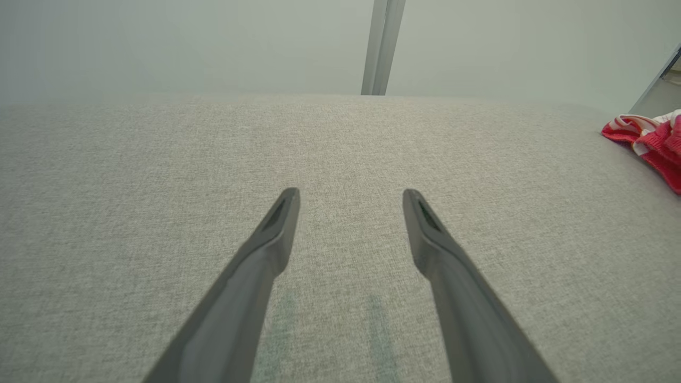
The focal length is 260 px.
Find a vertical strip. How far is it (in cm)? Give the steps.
Pixel: (382, 47)
Opposite edges: (367, 45), (395, 49)
Apparent size = √((395 - 367)² + (49 - 45)²) = 28 px
Physical size ≈ 7.2 cm
Distance from the camera = focal length × physical size / apparent size = 260 × 7.2 / 28 = 66.9 cm
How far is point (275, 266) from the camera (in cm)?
8.1
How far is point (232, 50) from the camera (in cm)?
56.4
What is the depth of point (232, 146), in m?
0.24
